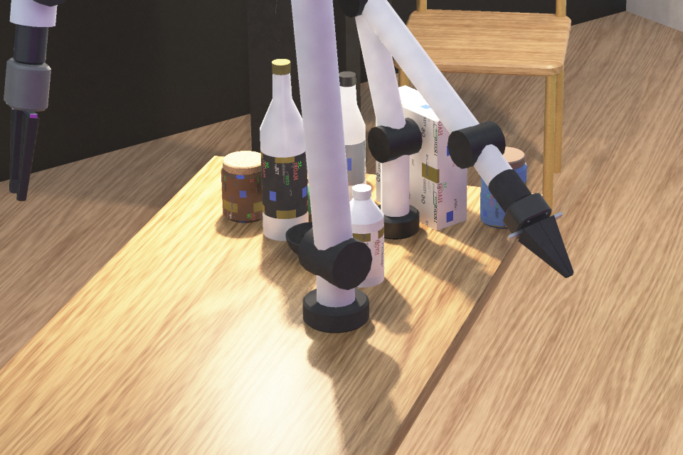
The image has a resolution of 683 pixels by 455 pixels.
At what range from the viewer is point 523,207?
3.229 meters

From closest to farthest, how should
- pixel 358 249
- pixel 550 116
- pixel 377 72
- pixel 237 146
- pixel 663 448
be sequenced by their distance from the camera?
pixel 358 249, pixel 377 72, pixel 663 448, pixel 550 116, pixel 237 146

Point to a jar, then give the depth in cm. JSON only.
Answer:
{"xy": [242, 187], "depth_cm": 356.9}

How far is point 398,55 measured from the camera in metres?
3.387

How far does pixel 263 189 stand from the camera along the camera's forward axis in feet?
11.545

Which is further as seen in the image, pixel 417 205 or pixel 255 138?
pixel 255 138

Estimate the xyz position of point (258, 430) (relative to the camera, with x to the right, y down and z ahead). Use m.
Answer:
(-0.115, 0.282, 2.968)

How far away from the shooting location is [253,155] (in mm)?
3605

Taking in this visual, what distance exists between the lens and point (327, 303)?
3233 millimetres

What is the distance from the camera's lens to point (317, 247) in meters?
3.203

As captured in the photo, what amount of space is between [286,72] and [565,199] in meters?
2.487

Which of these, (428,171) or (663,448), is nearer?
(428,171)

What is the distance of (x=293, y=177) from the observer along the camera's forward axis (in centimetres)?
349.0

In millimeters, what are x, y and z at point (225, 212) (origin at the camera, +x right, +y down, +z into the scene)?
(-197, -25, 3610)

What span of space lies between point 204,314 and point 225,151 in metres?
2.898

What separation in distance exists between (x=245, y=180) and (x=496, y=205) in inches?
16.58

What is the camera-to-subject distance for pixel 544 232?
322.7 centimetres
